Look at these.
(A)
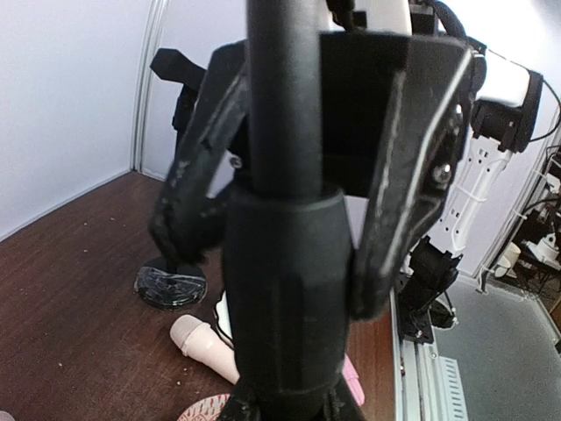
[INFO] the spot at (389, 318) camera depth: 19.3 inches
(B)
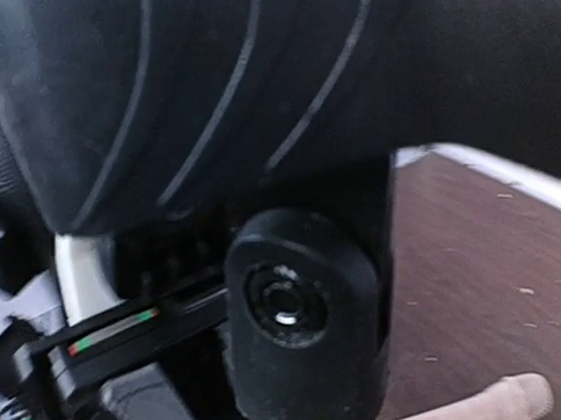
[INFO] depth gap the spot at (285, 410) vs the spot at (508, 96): 1.1 inches
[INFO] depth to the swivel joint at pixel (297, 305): 2.1 inches
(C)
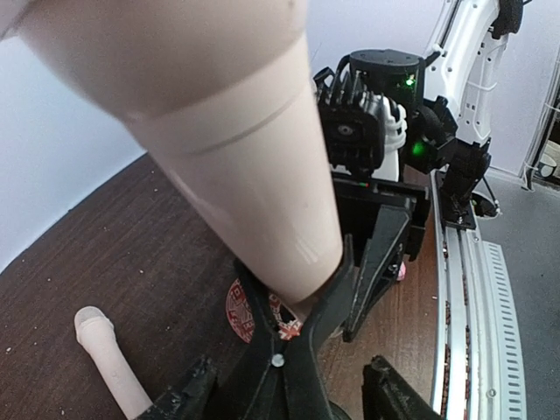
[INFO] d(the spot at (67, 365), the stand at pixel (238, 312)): 9.4 inches
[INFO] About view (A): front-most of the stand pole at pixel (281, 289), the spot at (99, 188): the stand pole at pixel (281, 289)
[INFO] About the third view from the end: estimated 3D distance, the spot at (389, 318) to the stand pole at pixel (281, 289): 20.0 inches
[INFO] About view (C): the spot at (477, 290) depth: 14.2 inches
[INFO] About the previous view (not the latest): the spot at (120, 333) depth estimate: 5.2 inches
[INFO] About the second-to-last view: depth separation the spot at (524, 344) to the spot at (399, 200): 11.5 inches
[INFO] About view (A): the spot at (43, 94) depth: 15.6 inches
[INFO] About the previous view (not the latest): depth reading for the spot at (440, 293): 20.7 inches
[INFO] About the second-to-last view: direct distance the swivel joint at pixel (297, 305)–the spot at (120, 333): 3.9 inches
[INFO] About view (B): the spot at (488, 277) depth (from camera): 20.7 inches
